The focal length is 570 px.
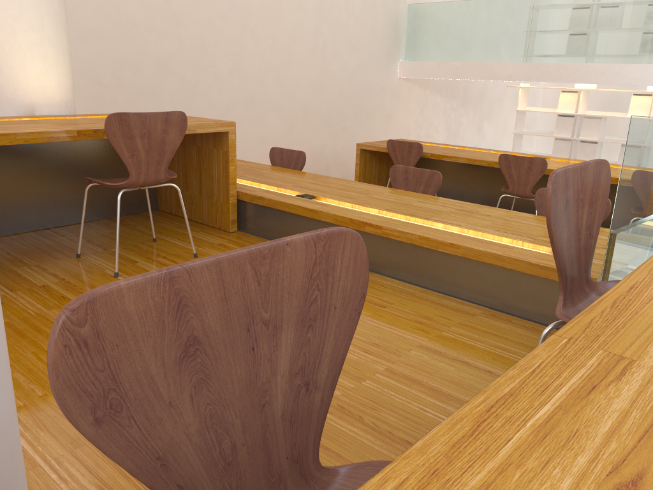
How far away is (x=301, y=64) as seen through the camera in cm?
671

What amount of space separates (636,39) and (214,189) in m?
5.35

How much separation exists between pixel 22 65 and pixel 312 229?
5.69 feet

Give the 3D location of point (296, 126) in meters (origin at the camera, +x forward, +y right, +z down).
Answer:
(6.86, -0.37, -1.44)

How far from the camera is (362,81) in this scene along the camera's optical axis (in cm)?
759

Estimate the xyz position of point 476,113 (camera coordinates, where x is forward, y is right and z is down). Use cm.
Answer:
(1008, 268, -235)

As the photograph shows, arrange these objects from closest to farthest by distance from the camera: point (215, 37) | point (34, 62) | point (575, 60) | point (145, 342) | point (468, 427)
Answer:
1. point (468, 427)
2. point (145, 342)
3. point (34, 62)
4. point (215, 37)
5. point (575, 60)

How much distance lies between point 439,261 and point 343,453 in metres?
1.18

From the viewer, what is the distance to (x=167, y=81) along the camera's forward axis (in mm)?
5457

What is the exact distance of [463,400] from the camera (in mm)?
1590

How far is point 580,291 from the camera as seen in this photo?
132 centimetres

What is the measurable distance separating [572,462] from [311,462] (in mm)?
344

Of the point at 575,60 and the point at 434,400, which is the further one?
the point at 575,60

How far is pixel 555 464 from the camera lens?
1.32ft

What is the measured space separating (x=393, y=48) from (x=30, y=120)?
6.10 meters

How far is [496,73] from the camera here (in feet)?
23.5

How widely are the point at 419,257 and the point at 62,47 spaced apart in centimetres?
223

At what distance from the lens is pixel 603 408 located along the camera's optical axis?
0.47 m

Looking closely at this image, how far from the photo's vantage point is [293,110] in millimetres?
6768

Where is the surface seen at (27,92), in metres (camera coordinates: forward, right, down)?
(2.97, -1.57, -0.80)

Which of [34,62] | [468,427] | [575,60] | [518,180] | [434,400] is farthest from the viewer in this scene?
[575,60]

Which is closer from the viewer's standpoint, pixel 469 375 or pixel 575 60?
pixel 469 375

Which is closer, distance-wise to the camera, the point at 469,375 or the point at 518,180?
the point at 469,375
